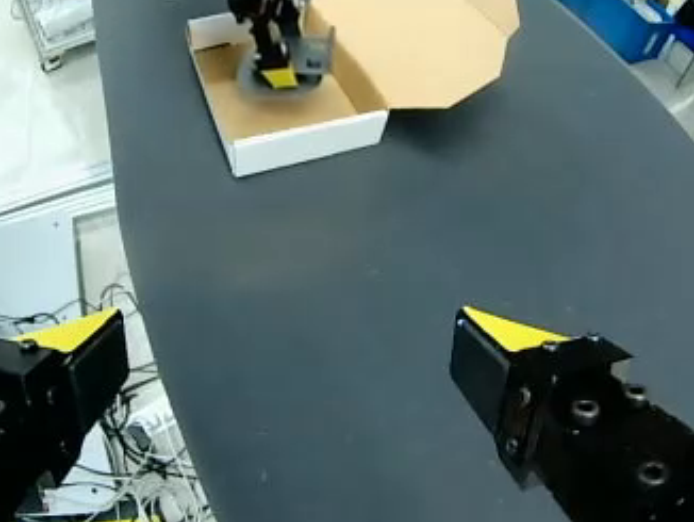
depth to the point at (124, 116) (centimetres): 38.9
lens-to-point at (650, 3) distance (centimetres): 183.5
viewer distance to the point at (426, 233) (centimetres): 37.1
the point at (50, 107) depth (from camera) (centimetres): 131.1
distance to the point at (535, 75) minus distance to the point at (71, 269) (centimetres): -49.6
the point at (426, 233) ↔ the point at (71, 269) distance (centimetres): 98.3
